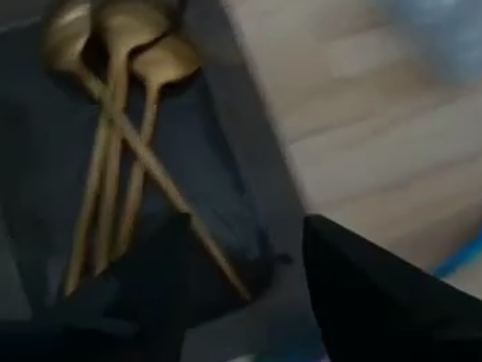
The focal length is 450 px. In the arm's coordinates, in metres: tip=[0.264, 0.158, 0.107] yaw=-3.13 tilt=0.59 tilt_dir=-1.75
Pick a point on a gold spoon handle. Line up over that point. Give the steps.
Gold spoon handle: pixel (92, 84)
Where the gripper would land: (203, 252)
Error right in the image ≈ -0.055 m
Error up in the image ≈ 0.078 m
Image right, in the arm's axes = (cos(yaw), sin(yaw)) = (cos(-3.13), sin(-3.13)) = (-1.000, -0.012)
Image up, in the arm's axes = (-sin(yaw), cos(yaw)) = (0.012, -1.000)
Move = error right * image right + error up * image up = -0.055 * (-1.000, -0.012) + 0.078 * (0.012, -1.000) = (0.056, -0.077) m
Target = tip + move = (0.264, 0.158) + (0.056, -0.077) = (0.320, 0.081) m
Distance to move = sqrt(0.056^2 + (-0.077)^2) = 0.095 m
Lined up before the move (within 0.02 m)? 0.095 >= 0.02, so no
